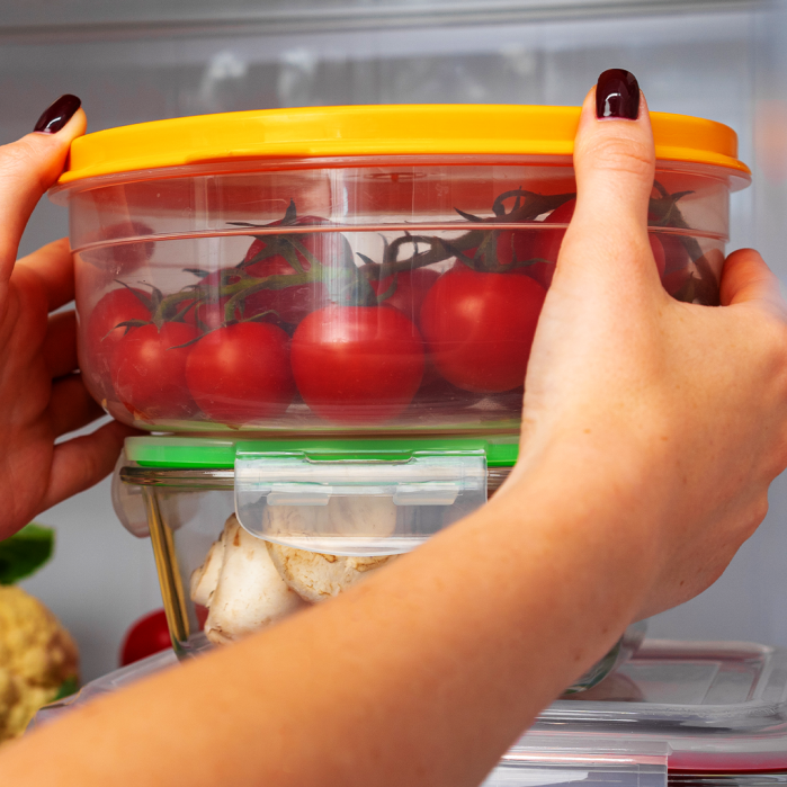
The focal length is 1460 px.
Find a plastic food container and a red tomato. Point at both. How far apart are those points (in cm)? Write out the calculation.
Plastic food container: at (350, 261), depth: about 42.7 cm
Red tomato: at (357, 363), depth: about 42.3 cm
Offset across the image: about 3.0 cm
Depth offset = 42.7 - 42.3 = 0.4 cm
Straight-line distance = sqrt(offset across the image^2 + depth offset^2) = sqrt(3.0^2 + 0.4^2) = 3.0 cm
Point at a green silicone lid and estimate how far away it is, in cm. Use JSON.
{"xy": [311, 446], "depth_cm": 45.4}
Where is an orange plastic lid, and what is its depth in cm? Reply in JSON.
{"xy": [379, 137], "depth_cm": 41.4}
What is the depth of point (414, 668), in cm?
32.2
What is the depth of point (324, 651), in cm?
32.0
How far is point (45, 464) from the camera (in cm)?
58.5
